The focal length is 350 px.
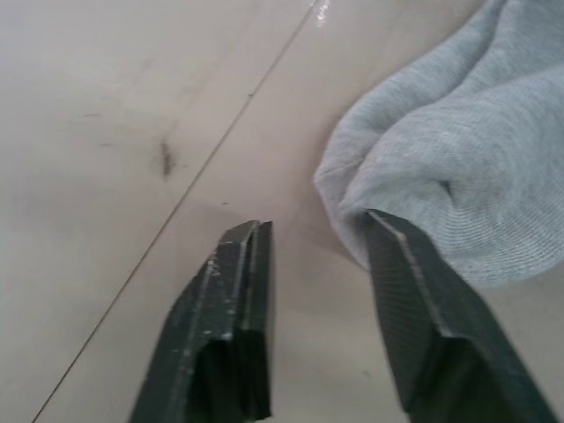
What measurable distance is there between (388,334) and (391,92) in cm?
8.4

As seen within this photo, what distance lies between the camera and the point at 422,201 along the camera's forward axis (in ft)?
0.339

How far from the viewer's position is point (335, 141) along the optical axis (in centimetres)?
11.7

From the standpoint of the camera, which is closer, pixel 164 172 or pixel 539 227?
pixel 539 227

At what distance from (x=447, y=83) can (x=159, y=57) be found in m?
0.129

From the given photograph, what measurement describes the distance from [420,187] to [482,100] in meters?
0.031

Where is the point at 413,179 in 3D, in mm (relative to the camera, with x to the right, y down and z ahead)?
(39, -8, 100)

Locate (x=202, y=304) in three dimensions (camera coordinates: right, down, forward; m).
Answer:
(-0.014, 0.017, 0.063)

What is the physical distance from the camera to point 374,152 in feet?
0.332

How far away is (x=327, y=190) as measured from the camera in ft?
0.348

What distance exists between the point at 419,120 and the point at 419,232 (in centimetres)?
4.2

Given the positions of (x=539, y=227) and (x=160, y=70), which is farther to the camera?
(x=160, y=70)

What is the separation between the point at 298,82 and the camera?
0.162m

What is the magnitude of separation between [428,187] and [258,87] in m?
0.094

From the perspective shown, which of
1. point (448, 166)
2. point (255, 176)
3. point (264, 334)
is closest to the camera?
point (264, 334)

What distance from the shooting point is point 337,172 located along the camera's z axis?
10.8 centimetres

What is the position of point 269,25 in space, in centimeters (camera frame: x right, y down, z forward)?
(-0.5, -9.3, 17.5)

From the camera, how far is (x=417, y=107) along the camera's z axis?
0.396 feet

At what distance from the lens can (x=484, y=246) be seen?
0.104m

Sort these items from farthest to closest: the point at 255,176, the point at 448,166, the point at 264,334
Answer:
the point at 255,176
the point at 448,166
the point at 264,334

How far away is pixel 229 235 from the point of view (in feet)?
0.264

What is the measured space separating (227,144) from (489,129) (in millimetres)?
98

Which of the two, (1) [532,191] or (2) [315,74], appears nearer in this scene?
(1) [532,191]
